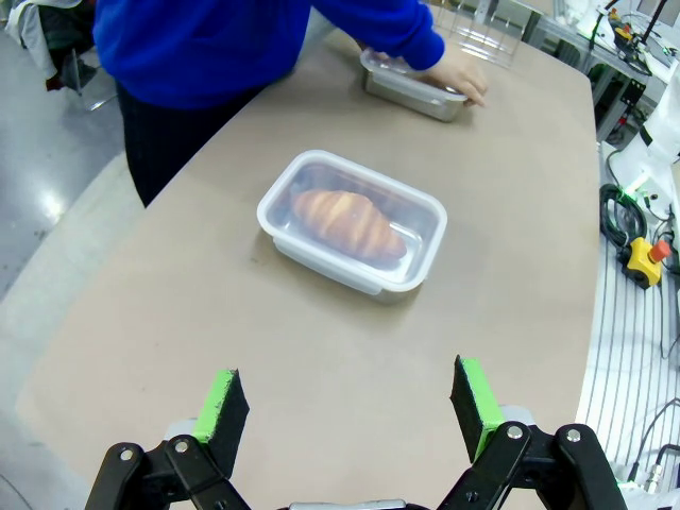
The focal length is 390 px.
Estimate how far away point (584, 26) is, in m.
1.29
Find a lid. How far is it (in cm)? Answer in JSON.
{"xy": [384, 66], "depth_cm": 58.1}
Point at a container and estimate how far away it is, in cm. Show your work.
Pixel: (414, 215)
Edge pixels: (270, 189), (433, 259)
Span in the image = √((433 − 270)² + (259 − 189)²) = 177 px
Physical span ≈ 19.3 cm
Depth = focal length × physical span ÷ span in the image = 390 × 19.3 ÷ 177 = 42.5 cm
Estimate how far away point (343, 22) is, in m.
0.46
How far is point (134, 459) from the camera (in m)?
0.08
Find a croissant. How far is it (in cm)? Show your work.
Pixel: (341, 218)
Edge pixels: (294, 196), (405, 248)
Span in the image = √((405 − 294)² + (248 − 196)²) = 123 px
Physical span ≈ 14.5 cm
Depth = focal length × physical span ÷ span in the image = 390 × 14.5 ÷ 123 = 46.0 cm
